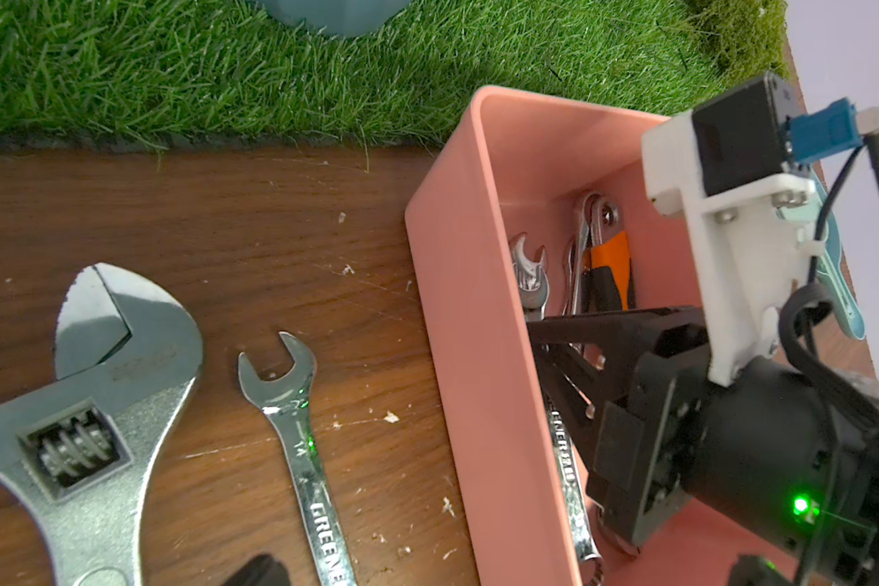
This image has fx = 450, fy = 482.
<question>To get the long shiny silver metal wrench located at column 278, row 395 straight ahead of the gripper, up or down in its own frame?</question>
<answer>down</answer>
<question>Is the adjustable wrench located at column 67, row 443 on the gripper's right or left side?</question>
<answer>left</answer>
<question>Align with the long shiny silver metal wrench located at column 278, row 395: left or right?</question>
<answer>left</answer>
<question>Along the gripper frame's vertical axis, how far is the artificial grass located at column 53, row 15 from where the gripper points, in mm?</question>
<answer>up: 99 millimetres</answer>
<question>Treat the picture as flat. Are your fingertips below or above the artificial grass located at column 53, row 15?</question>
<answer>below</answer>
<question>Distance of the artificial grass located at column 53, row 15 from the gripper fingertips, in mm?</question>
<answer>218 millimetres</answer>
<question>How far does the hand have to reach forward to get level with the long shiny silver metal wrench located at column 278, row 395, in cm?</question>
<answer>9 centimetres</answer>
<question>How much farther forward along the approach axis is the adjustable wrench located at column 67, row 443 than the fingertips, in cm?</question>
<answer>5 centimetres</answer>
